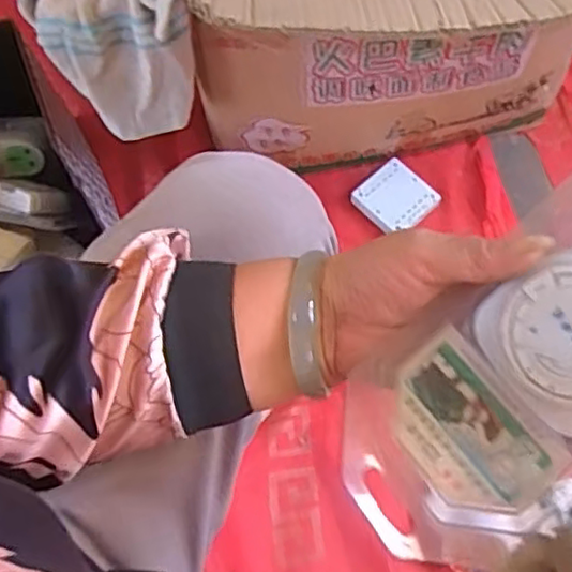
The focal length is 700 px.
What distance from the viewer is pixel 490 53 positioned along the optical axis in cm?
74.3

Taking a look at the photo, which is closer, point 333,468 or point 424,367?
point 424,367

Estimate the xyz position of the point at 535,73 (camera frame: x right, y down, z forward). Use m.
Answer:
(0.305, -0.260, 0.808)

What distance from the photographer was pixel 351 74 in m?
0.757

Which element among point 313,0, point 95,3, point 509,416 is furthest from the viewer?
point 95,3

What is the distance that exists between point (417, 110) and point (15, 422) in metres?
0.636

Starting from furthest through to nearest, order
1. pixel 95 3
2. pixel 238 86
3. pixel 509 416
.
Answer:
pixel 238 86, pixel 95 3, pixel 509 416

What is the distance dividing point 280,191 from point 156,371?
14.3 cm

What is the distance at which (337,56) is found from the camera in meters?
0.727

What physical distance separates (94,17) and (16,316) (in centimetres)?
43.7

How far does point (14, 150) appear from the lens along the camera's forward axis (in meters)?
0.945

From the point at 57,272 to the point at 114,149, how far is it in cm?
78.4

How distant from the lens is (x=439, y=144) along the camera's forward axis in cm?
94.4

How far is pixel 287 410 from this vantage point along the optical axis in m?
0.838

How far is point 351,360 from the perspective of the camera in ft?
1.134

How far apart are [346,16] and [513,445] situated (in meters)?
0.374

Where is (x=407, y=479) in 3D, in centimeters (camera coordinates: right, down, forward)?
(5.7, 8.7, 32.8)

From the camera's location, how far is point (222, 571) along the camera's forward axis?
0.793 metres

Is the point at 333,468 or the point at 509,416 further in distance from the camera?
the point at 333,468

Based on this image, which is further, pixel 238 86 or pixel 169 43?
pixel 238 86

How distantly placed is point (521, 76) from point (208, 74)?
376 mm

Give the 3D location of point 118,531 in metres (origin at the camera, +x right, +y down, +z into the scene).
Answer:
(-0.092, 0.136, 0.429)

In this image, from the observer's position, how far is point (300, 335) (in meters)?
0.356
